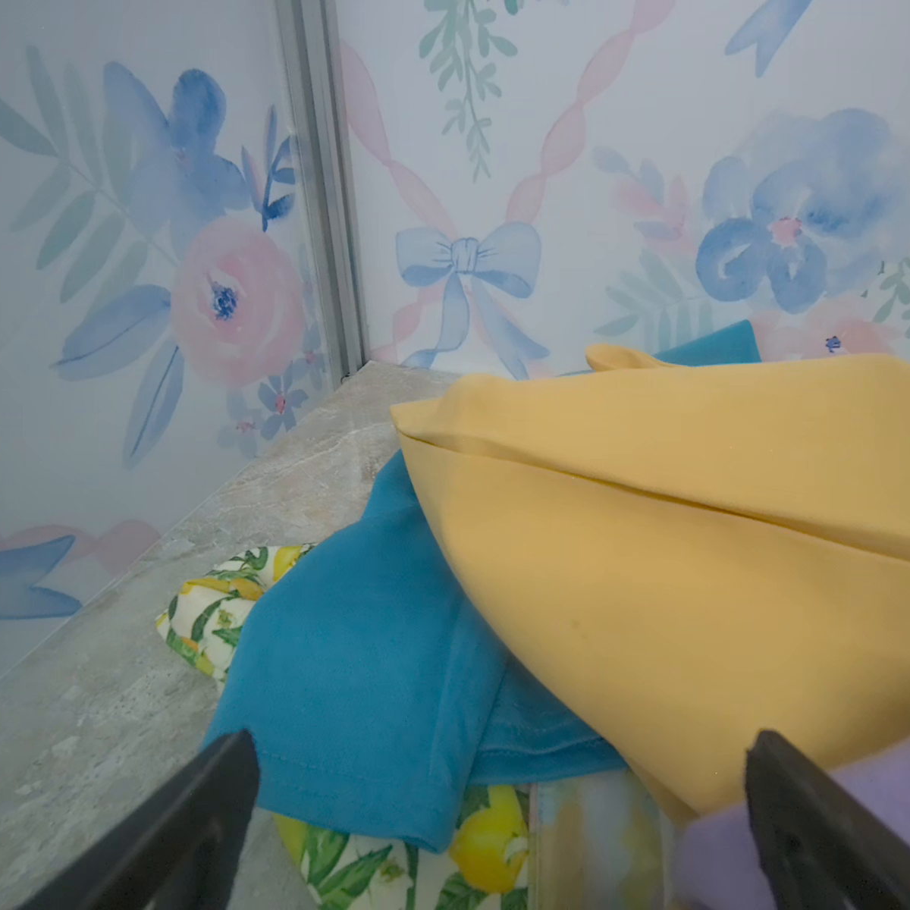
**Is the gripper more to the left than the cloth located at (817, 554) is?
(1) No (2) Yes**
2

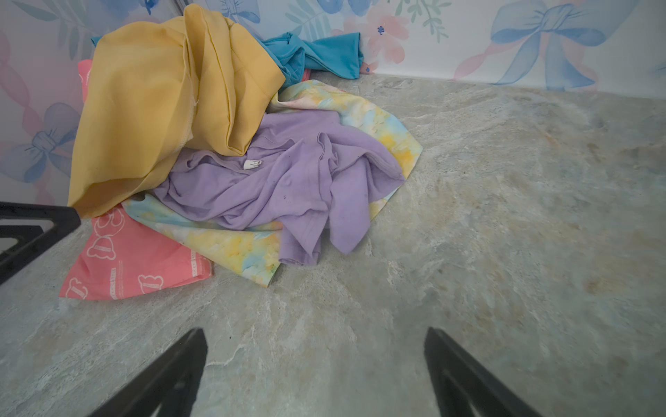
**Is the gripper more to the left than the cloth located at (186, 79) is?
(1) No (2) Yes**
1

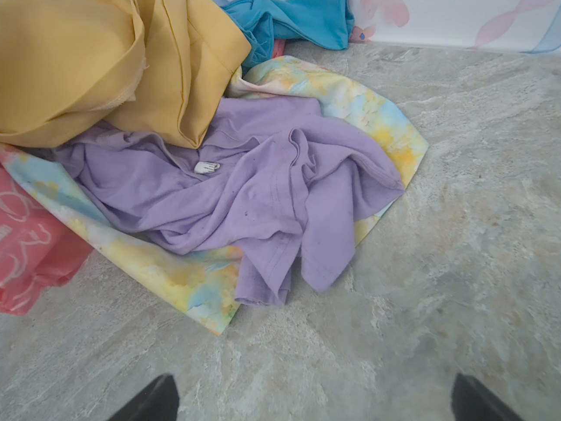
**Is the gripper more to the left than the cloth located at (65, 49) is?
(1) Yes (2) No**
2

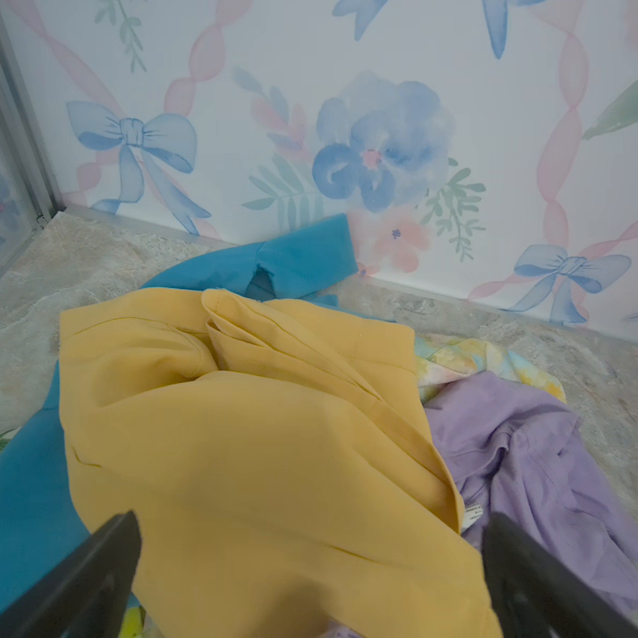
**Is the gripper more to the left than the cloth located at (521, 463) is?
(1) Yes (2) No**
1

